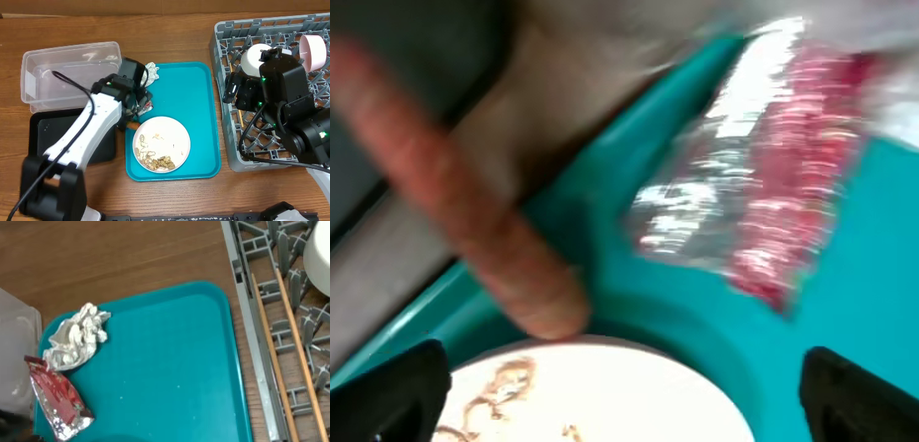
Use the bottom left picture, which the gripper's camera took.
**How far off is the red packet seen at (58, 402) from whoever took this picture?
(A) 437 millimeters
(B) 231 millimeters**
(A)

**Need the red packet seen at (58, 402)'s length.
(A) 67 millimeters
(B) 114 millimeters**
(B)

